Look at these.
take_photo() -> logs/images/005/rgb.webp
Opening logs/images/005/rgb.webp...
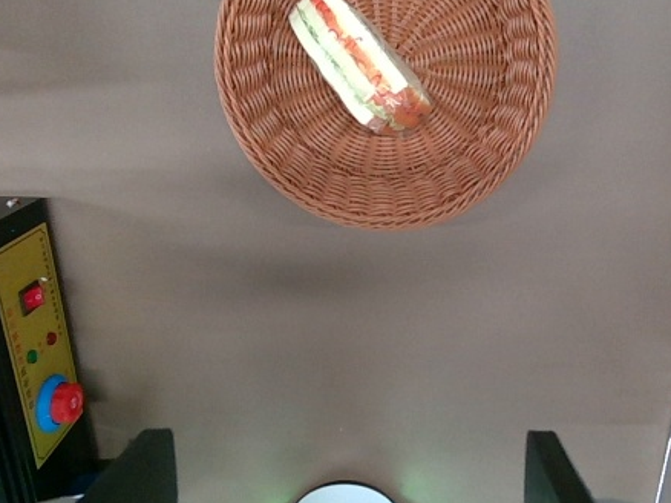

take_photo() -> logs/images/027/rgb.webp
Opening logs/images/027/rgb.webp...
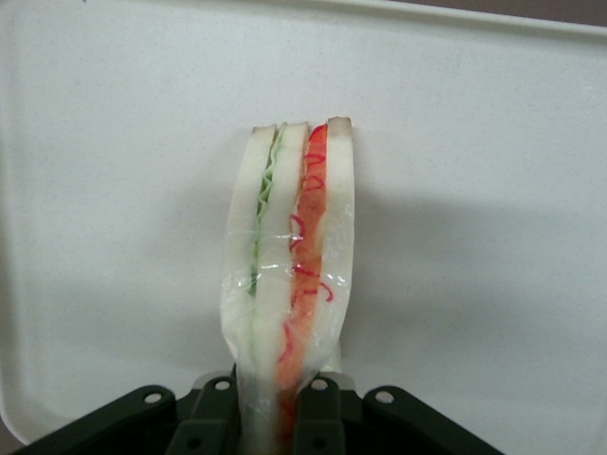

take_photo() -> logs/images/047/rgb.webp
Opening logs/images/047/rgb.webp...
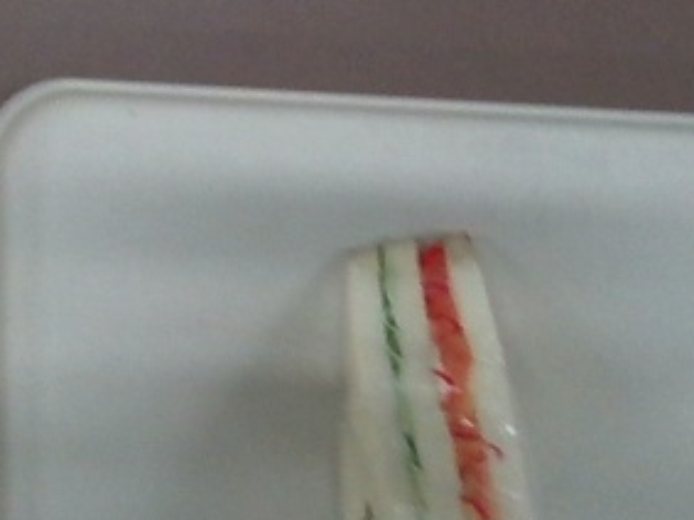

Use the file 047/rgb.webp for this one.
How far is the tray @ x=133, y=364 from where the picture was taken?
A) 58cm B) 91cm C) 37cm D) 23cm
C)
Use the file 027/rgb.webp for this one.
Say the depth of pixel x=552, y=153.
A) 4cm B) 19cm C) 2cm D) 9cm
B)
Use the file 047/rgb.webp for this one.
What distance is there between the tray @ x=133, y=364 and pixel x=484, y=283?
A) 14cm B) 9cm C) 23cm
A)
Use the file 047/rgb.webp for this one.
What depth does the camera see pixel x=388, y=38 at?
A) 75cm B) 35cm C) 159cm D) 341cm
B)
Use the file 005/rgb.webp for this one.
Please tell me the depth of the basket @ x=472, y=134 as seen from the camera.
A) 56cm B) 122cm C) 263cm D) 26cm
A)
